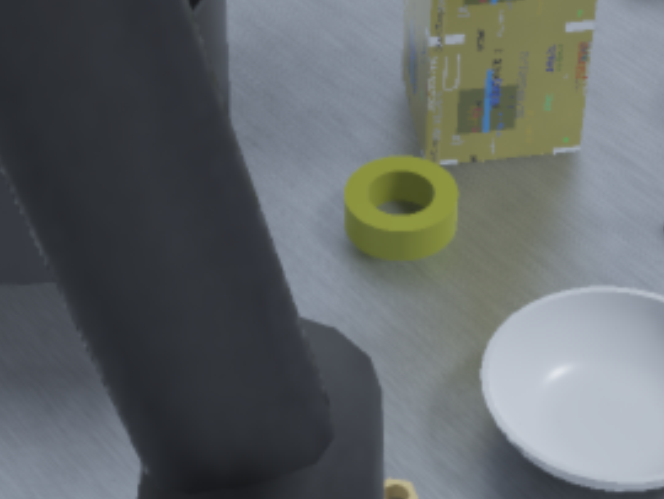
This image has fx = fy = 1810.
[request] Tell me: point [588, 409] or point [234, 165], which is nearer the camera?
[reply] point [234, 165]
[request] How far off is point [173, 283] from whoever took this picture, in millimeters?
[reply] 501 mm
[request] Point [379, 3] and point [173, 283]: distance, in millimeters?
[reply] 530 mm
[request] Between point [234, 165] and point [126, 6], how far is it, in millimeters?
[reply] 71 mm
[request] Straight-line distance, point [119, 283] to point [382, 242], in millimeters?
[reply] 361 mm
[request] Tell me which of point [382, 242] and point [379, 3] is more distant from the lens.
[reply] point [379, 3]
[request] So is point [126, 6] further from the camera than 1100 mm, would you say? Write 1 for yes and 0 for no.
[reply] 0
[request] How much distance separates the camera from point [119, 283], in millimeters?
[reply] 499 mm
